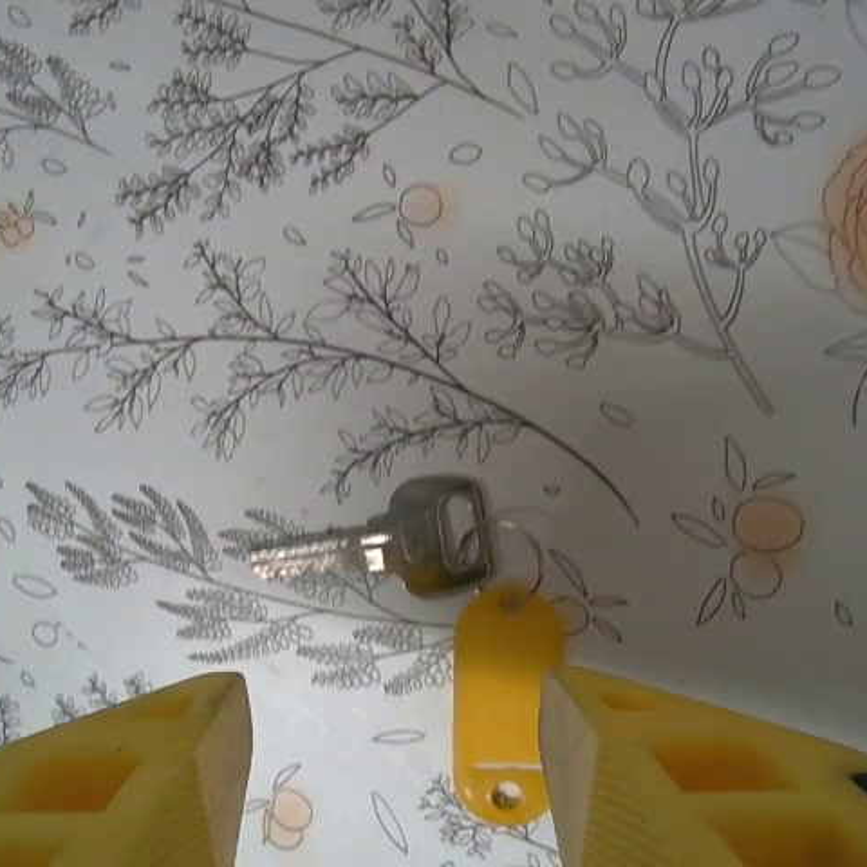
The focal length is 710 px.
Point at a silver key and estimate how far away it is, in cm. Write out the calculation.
Position in the image: (407, 542)
Edges: (251, 566), (488, 527)
Size in the image = √((488 - 251)² + (566 - 527)²) = 240 px
Real size ≈ 5.2 cm
Distance = focal length × real size / size in the image = 710 × 5.2 / 240 = 15.4 cm
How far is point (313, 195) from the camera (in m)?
0.15
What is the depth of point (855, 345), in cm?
13.3
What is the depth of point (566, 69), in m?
0.14
